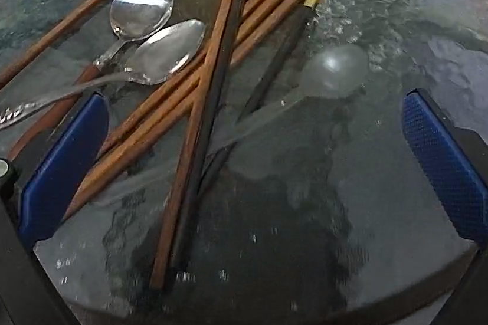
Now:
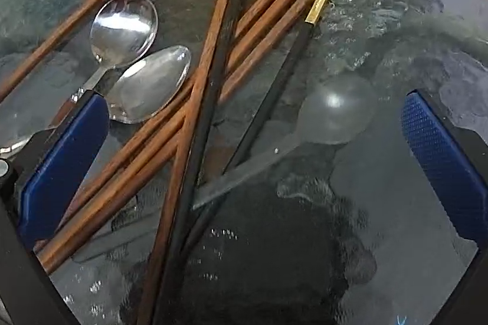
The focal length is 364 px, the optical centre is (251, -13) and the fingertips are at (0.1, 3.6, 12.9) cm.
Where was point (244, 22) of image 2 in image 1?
[250, 5]
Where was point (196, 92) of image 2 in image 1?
[209, 58]
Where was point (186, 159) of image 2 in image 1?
[202, 109]
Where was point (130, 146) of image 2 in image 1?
[149, 103]
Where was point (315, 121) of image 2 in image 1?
[316, 80]
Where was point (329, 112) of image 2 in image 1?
[328, 72]
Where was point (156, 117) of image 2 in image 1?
[172, 79]
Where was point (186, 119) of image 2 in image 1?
[201, 80]
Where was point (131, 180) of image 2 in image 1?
[150, 131]
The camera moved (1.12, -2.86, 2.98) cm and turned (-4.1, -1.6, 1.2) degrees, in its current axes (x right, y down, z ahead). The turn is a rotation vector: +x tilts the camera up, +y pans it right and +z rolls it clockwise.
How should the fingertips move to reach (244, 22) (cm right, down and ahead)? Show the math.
In image 1: (250, 5)
Lens distortion: small
Without the rotation = (250, 5) rotated by (4.1, 1.6, -1.2) degrees = (260, -21)
Parallax in y = -21 - 22 = -43 px
Pixels from centre = -21 - (-13) = -8 px
Depth = (focal length * move down - pixels from centre * move ahead) / parallax = (364 * (-2.86) - (-8) * 2.98) / (-43) = (-1041.04 - (-23.84)) / (-43) = -1017.2 / (-43) = 23.7 cm
Right of the camera = (x - centre x) * depth / focal length = (244 - 251) * 23.7 / 364 = -0.5 cm
Down from the camera = (y - centre y) * depth / focal length = (22 - (-13)) * 23.7 / 364 = 2.3 cm
From the fingertips = (right, down, depth) - fingertips = (-0.5, 2.3, 23.7) - (0.1, 3.6, 12.9) = (-0.6, -1.3, 10.8) cm
Would closing now pinch that exact spot? no
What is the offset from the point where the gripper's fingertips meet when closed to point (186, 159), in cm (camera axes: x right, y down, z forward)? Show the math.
In image 1: (202, 109)
Lens distortion: too large to triangulate
Depth ~ 15.0 cm
Right of the camera ~ -3.0 cm
Down from the camera ~ 7.8 cm
From the fingertips = (right, down, depth) - fingertips = (-3.0, 7.8, 15.0) - (0.1, 3.6, 12.9) = (-3.1, 4.2, 2.1) cm
Would closing now pinch that exact spot? no
